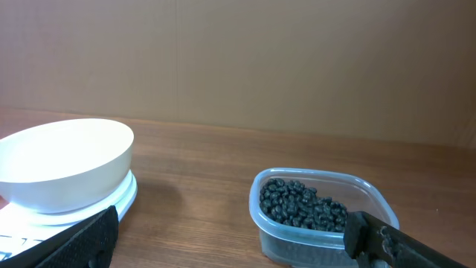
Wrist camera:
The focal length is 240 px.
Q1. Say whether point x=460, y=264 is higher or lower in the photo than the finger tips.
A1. Lower.

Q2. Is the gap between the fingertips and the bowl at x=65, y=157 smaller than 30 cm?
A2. No.

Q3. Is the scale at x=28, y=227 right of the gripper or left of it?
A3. Left.

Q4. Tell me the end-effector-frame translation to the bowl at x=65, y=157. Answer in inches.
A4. 10.4 in to the left; 4.5 in down; 9.6 in forward.

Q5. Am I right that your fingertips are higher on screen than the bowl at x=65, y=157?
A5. No.

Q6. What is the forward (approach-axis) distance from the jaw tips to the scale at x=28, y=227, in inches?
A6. 5.4 in.

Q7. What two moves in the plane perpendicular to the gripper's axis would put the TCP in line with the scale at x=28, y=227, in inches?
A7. 9.7 in to the left; 5.8 in down.

